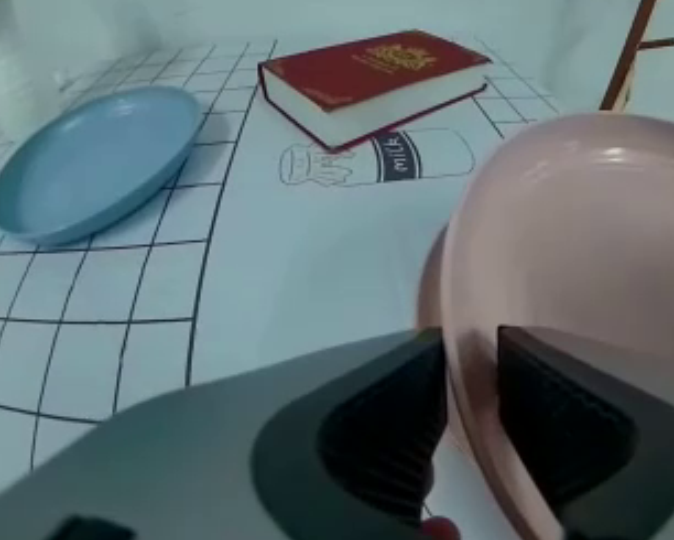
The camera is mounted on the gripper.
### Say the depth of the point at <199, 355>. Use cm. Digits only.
22.5

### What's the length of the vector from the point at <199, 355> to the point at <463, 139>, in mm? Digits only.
305

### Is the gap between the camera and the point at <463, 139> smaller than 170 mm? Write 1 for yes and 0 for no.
0

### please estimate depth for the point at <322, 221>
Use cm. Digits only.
27.7

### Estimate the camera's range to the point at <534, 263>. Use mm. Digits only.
126

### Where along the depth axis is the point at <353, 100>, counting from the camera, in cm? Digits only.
29.7

